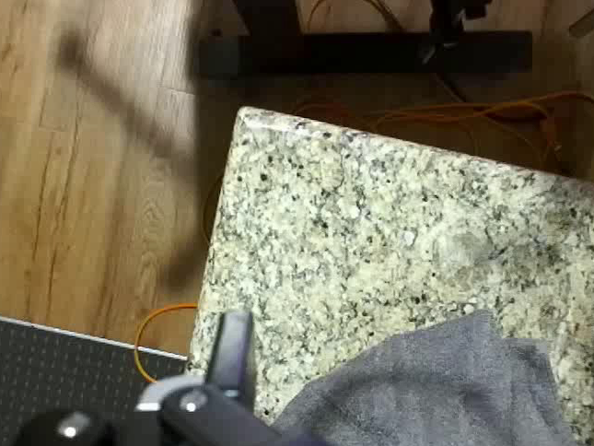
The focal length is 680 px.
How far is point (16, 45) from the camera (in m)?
1.458
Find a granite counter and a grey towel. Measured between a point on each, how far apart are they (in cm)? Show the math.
Granite counter: at (386, 226), depth ~ 62.2 cm
Grey towel: at (427, 409), depth ~ 60.5 cm
Gap in the image plane ~ 16.9 cm
Depth gap = 62.2 - 60.5 = 1.7 cm
Distance = sqrt(gap in the image plane**2 + depth gap**2) = sqrt(16.9**2 + 1.7**2) = 17.0 cm
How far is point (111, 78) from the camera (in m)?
1.467
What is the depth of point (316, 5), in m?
1.452
